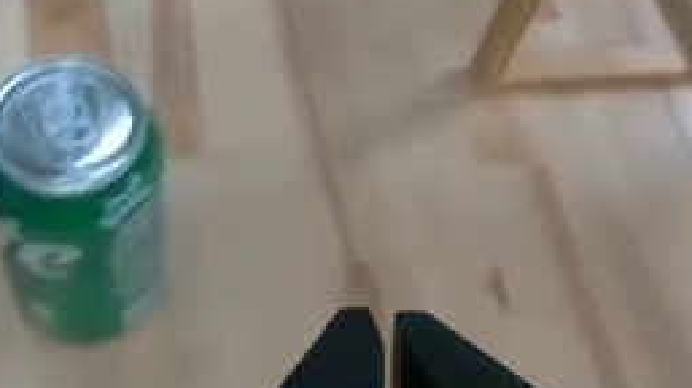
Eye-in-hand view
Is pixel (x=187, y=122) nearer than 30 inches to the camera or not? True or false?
True
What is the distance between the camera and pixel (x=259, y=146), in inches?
I'd estimate 18 inches.
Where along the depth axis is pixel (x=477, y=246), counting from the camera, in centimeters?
The camera is 44 centimeters from pixel (x=477, y=246).
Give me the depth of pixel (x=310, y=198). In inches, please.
I'd say 17 inches.
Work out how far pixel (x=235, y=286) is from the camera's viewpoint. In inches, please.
Roughly 16 inches.
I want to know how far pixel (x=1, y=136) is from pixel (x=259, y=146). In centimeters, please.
About 18 centimeters apart.
